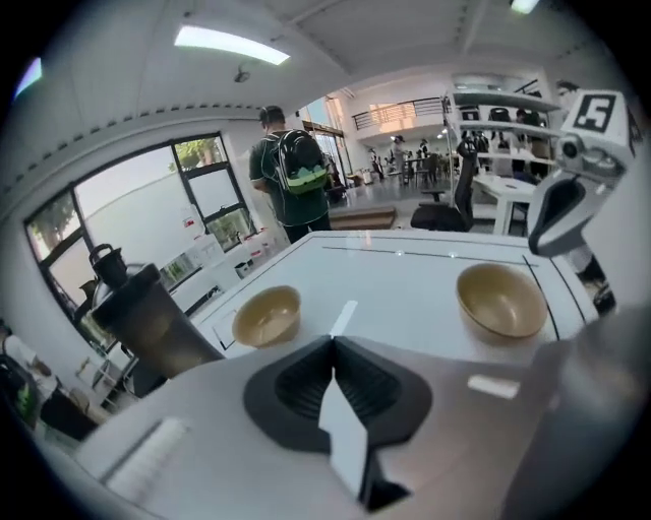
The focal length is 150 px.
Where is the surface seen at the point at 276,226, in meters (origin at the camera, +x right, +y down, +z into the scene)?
(-0.987, -0.587, 2.698)

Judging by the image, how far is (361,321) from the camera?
0.222m

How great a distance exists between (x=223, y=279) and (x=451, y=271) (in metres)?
2.512

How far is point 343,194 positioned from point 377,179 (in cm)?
227.3

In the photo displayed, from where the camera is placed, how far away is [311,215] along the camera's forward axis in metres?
1.231

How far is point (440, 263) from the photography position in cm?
27.3

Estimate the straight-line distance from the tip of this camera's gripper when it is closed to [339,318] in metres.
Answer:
0.136

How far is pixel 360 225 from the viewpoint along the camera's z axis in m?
2.698

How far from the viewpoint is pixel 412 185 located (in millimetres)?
3825

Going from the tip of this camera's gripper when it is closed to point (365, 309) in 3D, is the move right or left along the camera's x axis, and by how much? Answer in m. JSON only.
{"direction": "right", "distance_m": 0.051}

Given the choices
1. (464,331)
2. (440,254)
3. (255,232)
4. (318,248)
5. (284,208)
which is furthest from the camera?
(255,232)

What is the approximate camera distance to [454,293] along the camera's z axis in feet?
0.678

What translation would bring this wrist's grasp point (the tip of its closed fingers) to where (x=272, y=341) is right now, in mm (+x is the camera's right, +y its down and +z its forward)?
(-82, 54, 66)

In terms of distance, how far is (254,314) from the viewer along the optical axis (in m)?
0.245

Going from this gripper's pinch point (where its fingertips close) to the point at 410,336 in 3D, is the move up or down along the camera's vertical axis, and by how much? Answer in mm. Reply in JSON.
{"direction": "down", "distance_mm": 51}

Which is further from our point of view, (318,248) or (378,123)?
(378,123)

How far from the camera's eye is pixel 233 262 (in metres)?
2.282

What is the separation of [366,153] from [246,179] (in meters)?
5.230

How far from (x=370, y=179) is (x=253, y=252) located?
5673 millimetres

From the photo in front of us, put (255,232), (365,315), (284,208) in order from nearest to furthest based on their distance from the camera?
(365,315)
(284,208)
(255,232)

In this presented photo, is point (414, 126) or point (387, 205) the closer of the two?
point (387, 205)

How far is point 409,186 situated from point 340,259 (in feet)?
15.039

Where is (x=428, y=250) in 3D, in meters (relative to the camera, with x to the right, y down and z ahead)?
(0.231, -0.020, 0.322)

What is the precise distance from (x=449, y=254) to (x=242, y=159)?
3.154 metres

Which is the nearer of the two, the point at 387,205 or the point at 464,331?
the point at 464,331

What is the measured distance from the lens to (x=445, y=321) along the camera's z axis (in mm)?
175

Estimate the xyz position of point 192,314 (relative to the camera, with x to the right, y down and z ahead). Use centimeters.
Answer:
(-208.9, 85.2, 179.6)
